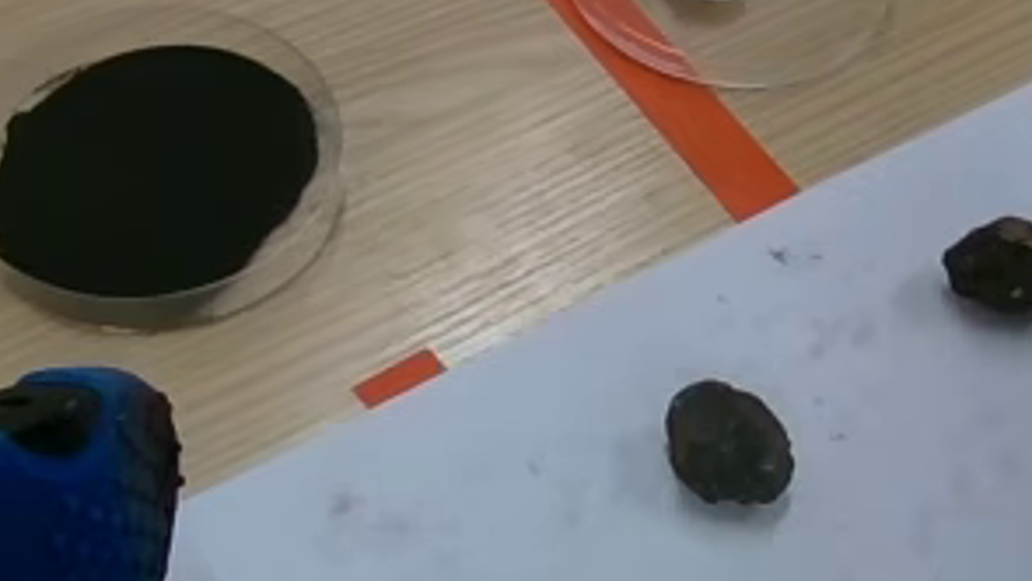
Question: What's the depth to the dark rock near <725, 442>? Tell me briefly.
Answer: The dark rock near <725, 442> sits about 28.5 cm away.

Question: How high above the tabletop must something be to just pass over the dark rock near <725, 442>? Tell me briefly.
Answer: It reaches 1.8 cm.

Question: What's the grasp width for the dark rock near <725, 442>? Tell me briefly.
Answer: I'd estimate 2.5 cm.

